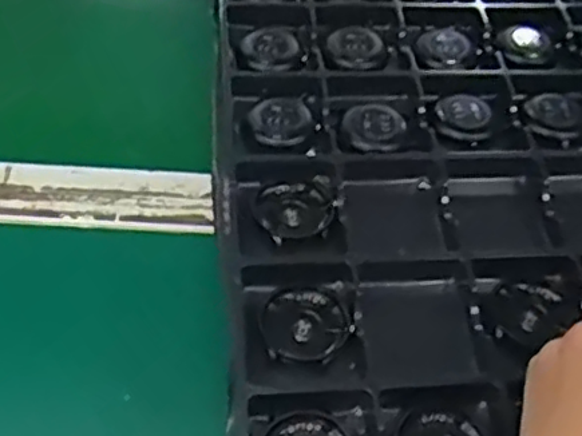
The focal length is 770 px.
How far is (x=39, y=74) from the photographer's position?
3.329ft

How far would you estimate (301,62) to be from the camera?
0.515m

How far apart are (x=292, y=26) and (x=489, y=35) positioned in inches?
5.37

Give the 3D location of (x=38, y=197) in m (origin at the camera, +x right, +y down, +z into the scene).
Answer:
(-0.141, -0.012, 0.435)

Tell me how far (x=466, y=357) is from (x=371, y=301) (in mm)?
53

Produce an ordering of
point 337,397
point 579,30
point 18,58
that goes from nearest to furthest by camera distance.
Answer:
point 337,397
point 579,30
point 18,58

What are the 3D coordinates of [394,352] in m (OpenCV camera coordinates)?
(0.049, 0.064, 0.368)

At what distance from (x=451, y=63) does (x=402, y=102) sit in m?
0.057

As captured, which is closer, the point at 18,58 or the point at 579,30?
the point at 579,30

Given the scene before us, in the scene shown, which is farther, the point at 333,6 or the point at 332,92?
the point at 333,6

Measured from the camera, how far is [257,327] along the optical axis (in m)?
0.374

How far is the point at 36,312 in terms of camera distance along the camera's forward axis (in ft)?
2.683

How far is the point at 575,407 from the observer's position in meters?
0.279

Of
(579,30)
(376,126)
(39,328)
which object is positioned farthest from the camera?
(39,328)

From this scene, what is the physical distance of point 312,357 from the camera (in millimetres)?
375

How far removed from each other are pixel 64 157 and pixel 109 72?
16.3cm

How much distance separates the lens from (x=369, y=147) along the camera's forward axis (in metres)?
0.464

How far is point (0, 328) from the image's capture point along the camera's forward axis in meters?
0.831

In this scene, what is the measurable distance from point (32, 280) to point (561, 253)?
1.877 feet

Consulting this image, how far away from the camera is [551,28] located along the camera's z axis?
1.814 ft

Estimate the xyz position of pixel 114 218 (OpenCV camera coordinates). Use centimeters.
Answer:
(-9.8, 0.0, 42.9)

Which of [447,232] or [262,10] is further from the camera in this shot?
[262,10]

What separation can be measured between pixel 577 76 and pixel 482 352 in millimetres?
227
